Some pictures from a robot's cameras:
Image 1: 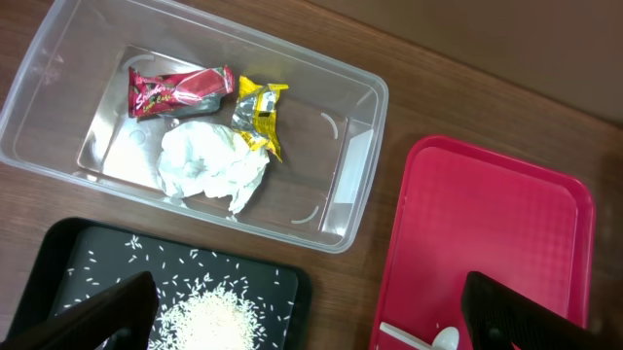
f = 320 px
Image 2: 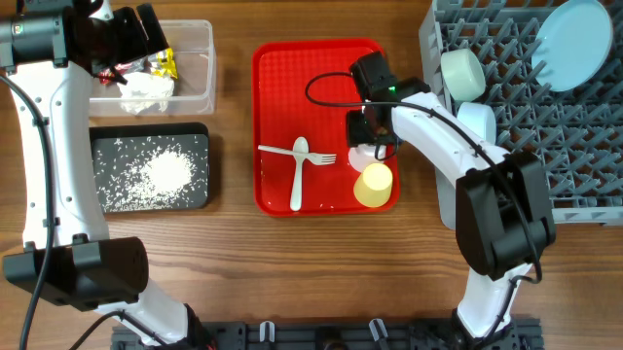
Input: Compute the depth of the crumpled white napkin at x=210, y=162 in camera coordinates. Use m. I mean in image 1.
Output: roughly 0.352 m
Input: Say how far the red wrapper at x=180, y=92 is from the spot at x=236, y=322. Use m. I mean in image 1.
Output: roughly 0.266 m
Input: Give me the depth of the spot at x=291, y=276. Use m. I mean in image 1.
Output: roughly 0.376 m
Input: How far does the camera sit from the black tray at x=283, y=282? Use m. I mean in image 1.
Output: roughly 0.373 m
